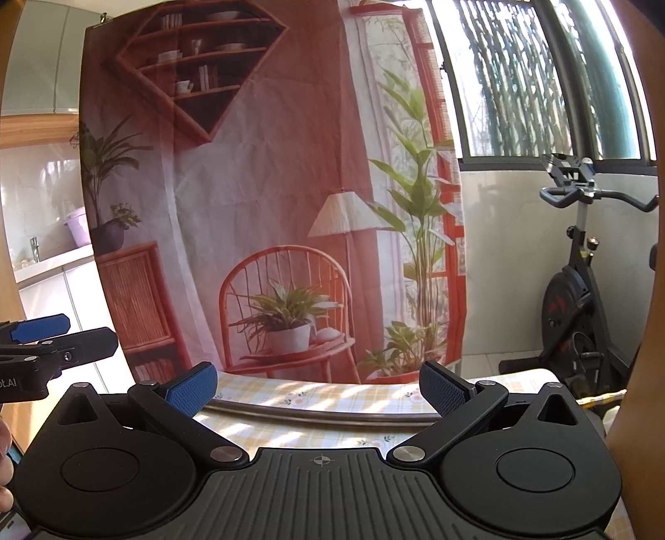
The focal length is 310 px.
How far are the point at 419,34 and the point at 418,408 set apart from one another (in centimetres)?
121.1

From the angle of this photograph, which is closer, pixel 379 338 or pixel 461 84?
pixel 379 338

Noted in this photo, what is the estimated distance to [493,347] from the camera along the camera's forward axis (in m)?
1.45

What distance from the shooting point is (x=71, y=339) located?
0.431ft

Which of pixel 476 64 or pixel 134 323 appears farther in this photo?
pixel 476 64

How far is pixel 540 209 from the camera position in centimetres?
118.2

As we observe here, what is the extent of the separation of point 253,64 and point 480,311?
4.722ft

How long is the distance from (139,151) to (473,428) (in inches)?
35.25

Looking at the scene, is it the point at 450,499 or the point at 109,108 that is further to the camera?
the point at 109,108

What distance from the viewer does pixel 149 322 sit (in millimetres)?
780

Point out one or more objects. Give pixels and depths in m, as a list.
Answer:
- table (332, 395): 0.675 m

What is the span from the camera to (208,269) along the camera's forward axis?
0.81 meters

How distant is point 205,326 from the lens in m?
0.84

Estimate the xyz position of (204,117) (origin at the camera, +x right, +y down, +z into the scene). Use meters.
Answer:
(-0.308, -0.465, 0.701)

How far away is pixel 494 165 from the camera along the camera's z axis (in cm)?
123.6

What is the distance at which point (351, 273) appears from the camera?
941 mm

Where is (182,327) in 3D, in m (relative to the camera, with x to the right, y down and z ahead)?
(-0.387, 0.105, 0.821)

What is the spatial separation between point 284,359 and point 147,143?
750mm
